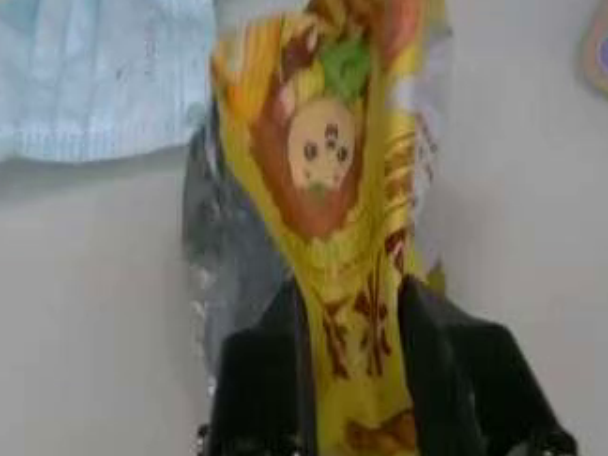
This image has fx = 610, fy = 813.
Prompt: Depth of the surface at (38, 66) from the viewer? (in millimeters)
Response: 212 millimeters.

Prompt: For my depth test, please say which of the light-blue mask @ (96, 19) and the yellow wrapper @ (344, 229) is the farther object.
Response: The light-blue mask.

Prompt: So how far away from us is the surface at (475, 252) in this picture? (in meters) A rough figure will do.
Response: 0.16 meters.

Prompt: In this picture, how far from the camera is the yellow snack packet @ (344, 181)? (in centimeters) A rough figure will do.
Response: 13 centimeters.

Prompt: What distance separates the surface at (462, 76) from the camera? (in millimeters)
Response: 201 millimeters.

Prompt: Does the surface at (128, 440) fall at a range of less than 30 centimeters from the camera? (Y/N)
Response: Y.

